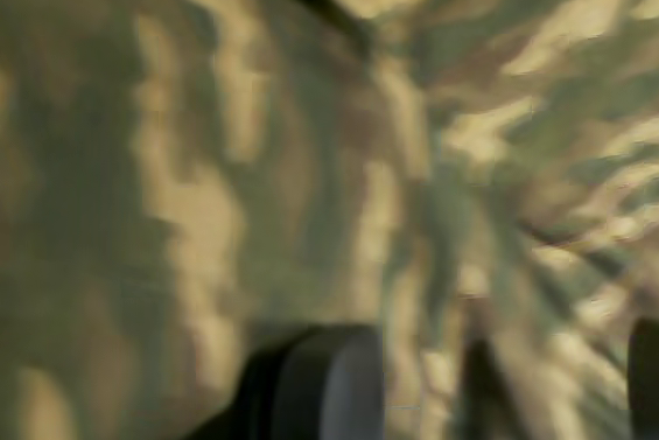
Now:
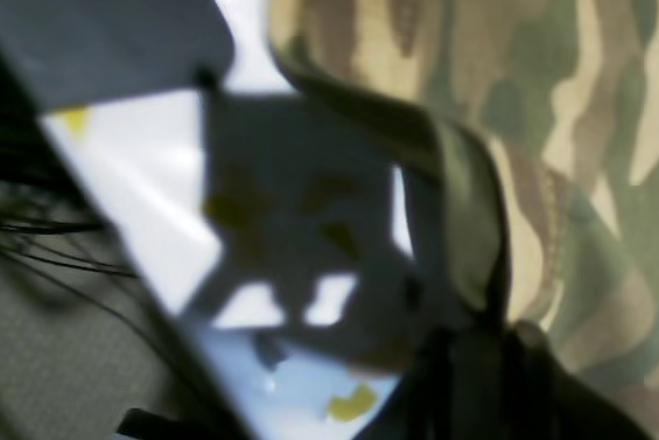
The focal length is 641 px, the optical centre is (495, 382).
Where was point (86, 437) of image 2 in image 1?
out of view
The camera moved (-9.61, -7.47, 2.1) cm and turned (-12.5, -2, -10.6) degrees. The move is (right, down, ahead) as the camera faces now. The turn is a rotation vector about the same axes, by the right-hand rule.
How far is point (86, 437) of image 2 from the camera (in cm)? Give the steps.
In image 1: out of view, so can't triangulate
Depth by eye ≈ 80.6 cm
